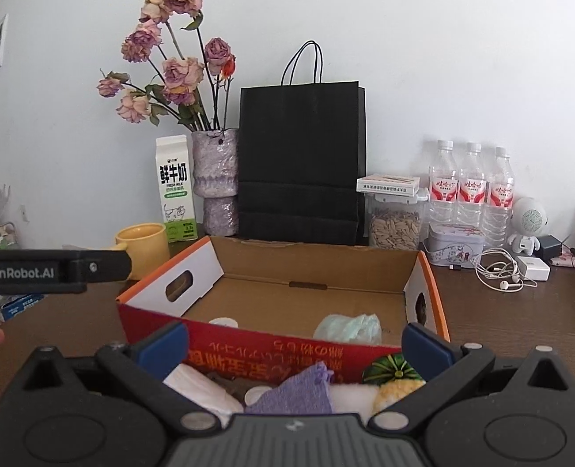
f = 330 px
| extra camera distance the spot at pixel (64, 203) compared to the spot at pixel (361, 296) (cm) | 66.6 |
| larger camera distance the spot at pixel (301, 101) or the spot at pixel (47, 69) | spot at pixel (47, 69) |
| camera-to-spot at pixel (454, 108) distance (cm) | 58.5 |
| the spot at pixel (357, 38) camera distance (cm) | 61.0 |
| d(the spot at pixel (301, 101), the spot at pixel (454, 108)) (cm) | 31.8 |
| the spot at pixel (148, 356) distance to camera (cm) | 9.4 |
| distance between the spot at pixel (357, 38) and the spot at pixel (47, 69) (cm) | 126.4 |
